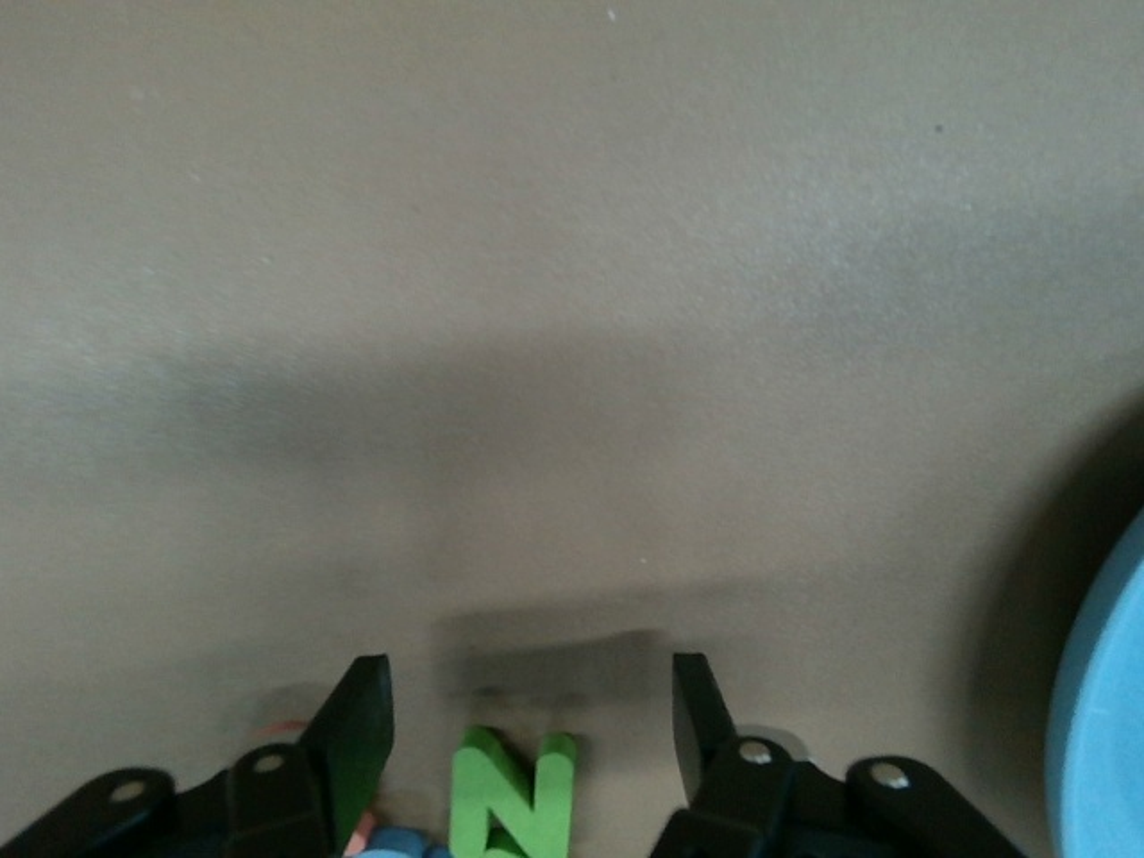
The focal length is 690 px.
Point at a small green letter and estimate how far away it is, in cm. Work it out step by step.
Position in the image: (490, 787)
Edge pixels: (453, 791), (573, 797)
Size in the image = sqrt((573 - 453)^2 + (797 - 791)^2) = 120 px
Actual size ≈ 3.0 cm
Distance = focal length * actual size / size in the image = 690 * 3.0 / 120 = 17.2 cm
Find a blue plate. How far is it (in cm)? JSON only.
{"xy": [1098, 799], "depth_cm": 15.7}
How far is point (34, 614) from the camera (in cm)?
17.3
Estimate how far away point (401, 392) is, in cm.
16.2
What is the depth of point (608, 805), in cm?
17.6
